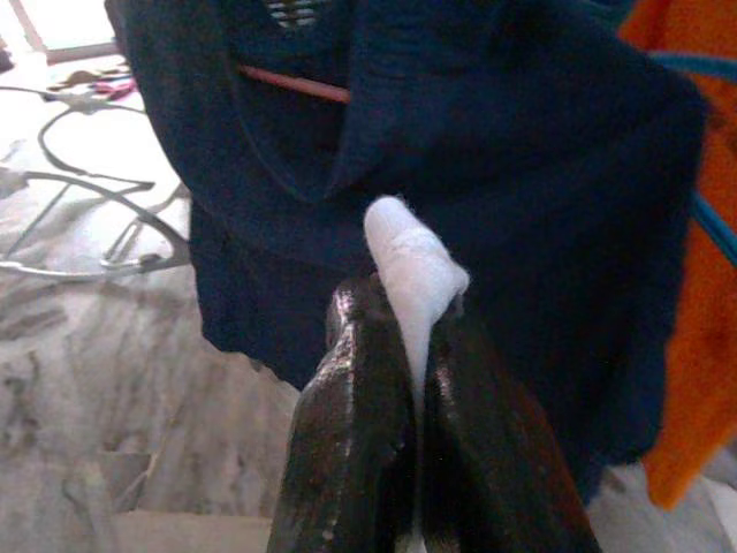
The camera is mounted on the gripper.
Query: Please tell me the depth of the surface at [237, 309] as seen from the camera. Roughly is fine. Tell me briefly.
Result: 477 mm from the camera.
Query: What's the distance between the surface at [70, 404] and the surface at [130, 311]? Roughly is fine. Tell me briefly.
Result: Looks like 226 mm.
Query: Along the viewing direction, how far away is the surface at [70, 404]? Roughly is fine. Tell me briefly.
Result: About 859 mm.
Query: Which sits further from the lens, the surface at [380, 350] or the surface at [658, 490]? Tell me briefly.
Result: The surface at [658, 490] is further.
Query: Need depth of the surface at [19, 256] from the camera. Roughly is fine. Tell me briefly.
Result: It's about 1163 mm away.
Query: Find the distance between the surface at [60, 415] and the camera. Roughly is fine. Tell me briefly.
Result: Maybe 846 mm.
